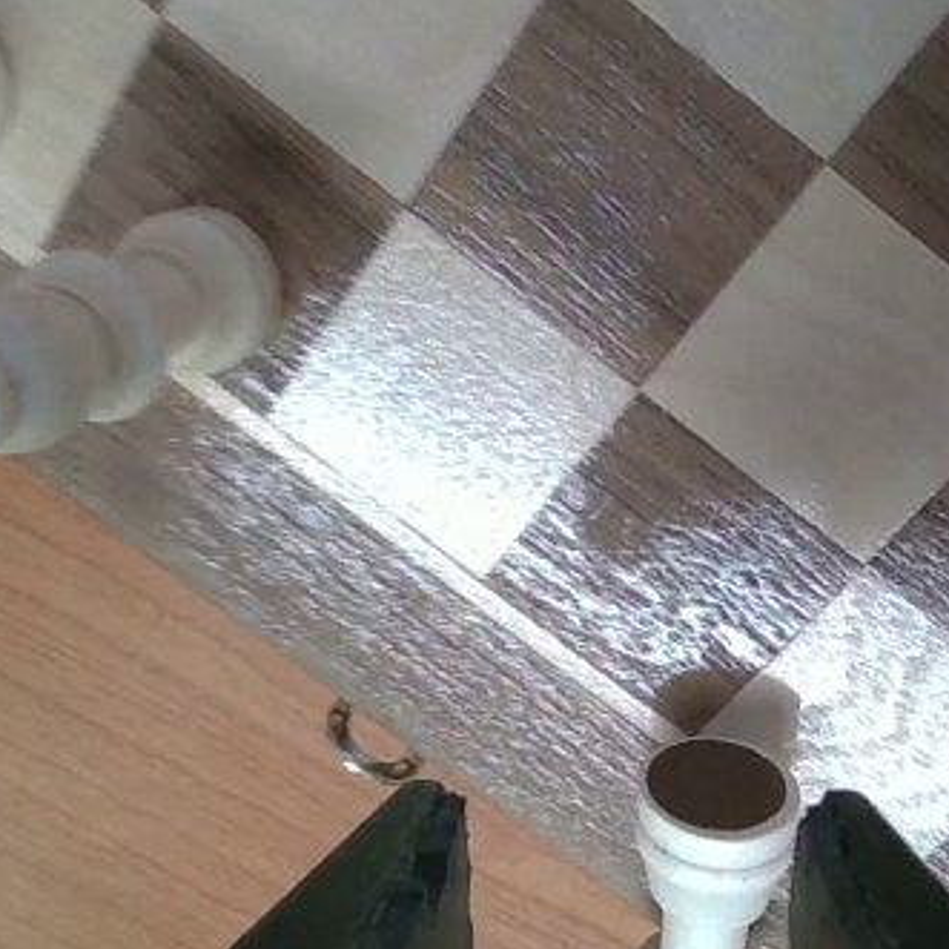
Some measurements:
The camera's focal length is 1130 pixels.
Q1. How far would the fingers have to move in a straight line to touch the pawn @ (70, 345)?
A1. 0.062 m

